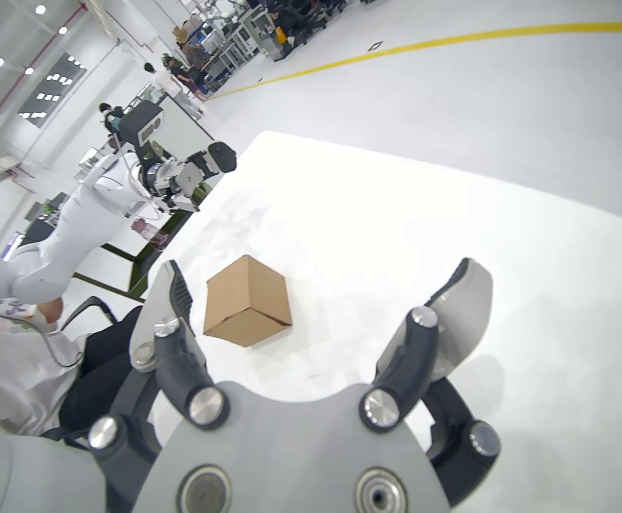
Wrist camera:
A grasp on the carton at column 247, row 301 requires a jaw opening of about 0.110 meters.
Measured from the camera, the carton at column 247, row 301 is 0.266 meters away.
